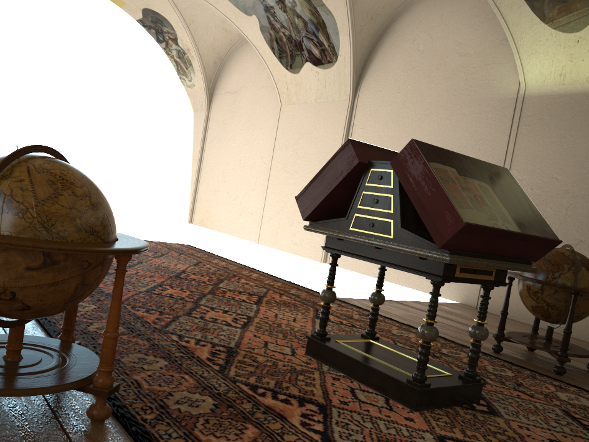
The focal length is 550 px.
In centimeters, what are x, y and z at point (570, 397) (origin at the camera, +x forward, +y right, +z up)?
(508, 256, -164)

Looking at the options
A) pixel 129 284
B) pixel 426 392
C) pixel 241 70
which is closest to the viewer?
pixel 426 392

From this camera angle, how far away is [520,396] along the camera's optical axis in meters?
4.83

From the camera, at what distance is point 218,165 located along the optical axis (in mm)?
19274

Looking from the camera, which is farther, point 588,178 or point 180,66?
point 180,66

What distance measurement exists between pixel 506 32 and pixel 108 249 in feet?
31.2

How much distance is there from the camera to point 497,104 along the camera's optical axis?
10708mm

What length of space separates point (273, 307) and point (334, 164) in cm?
282

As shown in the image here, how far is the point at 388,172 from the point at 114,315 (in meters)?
2.33

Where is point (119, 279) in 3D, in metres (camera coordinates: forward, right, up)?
(2.97, -0.94, -0.32)

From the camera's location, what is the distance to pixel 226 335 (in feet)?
17.1

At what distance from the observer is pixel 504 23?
10098 millimetres

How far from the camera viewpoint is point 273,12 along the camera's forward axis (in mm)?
14634

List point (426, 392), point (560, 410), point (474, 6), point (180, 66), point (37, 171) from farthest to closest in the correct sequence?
point (180, 66)
point (474, 6)
point (560, 410)
point (426, 392)
point (37, 171)

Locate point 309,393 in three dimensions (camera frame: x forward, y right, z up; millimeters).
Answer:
(3967, 111, -1248)

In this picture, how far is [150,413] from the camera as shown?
3.16 metres

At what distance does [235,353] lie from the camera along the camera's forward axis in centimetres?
464

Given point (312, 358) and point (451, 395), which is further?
point (312, 358)

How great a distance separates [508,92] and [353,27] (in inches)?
166

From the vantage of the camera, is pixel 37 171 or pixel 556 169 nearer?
pixel 37 171

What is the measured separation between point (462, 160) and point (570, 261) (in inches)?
111

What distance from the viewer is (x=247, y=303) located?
6.94 meters

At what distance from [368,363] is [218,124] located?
16.3m
